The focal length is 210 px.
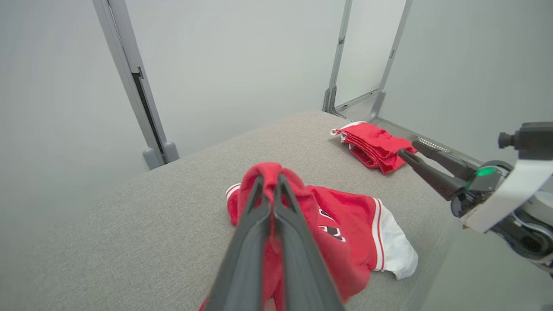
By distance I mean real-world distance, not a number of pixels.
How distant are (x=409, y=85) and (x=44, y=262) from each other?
1494 mm

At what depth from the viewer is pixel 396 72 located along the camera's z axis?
1173 millimetres

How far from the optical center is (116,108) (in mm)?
637

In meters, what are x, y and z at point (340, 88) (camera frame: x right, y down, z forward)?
(0.427, -0.507, 1.404)

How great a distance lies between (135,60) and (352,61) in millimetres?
1214

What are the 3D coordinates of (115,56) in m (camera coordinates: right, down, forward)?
(-0.447, -0.301, 0.570)

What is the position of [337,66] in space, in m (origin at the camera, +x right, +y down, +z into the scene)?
(0.366, -0.588, 1.257)

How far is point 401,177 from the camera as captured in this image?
477 millimetres

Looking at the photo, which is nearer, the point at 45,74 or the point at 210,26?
the point at 45,74

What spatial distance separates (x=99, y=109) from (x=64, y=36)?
0.197 meters

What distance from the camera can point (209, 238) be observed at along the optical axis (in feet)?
1.091

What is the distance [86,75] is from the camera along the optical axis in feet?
1.802

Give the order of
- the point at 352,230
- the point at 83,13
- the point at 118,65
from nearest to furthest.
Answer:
1. the point at 352,230
2. the point at 83,13
3. the point at 118,65

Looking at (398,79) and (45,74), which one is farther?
(398,79)

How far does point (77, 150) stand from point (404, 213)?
2.896 ft

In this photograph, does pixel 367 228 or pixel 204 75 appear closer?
pixel 367 228

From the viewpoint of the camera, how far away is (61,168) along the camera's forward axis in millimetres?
612

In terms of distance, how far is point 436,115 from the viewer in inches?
43.29

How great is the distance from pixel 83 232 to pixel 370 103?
185.4 centimetres

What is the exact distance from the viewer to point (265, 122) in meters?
1.090

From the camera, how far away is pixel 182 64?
697 millimetres

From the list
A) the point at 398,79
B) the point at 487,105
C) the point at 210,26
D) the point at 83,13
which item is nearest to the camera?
the point at 83,13

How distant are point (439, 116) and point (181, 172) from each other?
1.265 m
